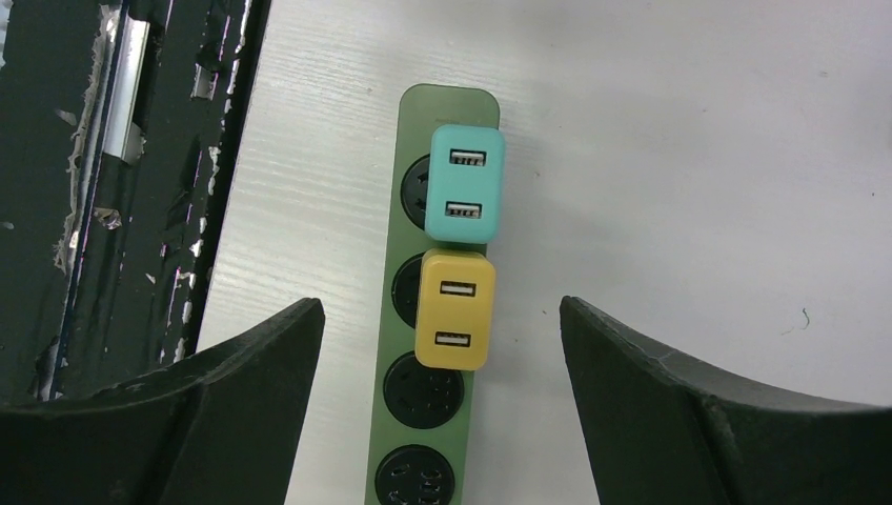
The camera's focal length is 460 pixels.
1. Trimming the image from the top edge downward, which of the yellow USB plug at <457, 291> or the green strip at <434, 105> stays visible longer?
The yellow USB plug.
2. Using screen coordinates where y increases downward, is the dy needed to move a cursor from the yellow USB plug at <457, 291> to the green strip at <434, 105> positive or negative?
Negative.
